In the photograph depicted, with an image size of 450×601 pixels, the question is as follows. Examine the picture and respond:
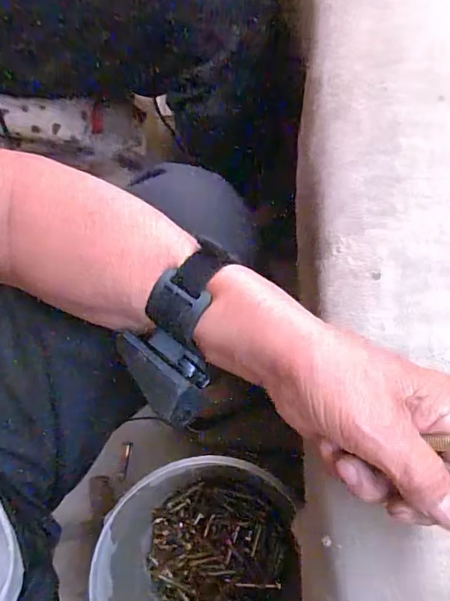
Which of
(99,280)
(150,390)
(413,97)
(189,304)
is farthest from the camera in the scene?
(150,390)

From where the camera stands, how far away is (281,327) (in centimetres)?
22.8

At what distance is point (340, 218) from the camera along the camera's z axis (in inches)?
13.15

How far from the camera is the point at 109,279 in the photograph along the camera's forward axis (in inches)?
11.03

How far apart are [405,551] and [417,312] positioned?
0.503 ft

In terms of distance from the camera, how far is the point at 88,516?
71.0cm

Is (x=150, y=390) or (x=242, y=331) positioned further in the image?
(x=150, y=390)

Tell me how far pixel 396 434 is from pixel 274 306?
0.296 feet

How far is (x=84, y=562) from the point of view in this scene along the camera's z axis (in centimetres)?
67.3

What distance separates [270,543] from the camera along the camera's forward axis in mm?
600

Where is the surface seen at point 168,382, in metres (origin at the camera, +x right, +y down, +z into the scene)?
(-0.097, 0.156, 0.813)

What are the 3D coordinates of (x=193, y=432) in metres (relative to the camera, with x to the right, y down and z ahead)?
(-0.054, 0.244, 0.792)

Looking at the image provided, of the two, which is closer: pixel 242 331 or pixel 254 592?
pixel 242 331

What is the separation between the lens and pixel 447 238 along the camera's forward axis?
1.008ft

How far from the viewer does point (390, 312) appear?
0.294 metres

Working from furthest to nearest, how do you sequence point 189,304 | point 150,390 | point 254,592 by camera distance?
point 150,390 → point 254,592 → point 189,304

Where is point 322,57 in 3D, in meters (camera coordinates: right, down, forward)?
(0.082, -0.184, 0.398)

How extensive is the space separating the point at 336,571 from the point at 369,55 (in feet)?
1.236

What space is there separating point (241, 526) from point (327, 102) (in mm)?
548

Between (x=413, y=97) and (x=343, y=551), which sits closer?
(x=343, y=551)

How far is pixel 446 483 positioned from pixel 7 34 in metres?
0.673

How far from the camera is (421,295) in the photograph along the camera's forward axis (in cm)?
29.5

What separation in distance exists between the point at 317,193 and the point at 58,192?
0.177 meters
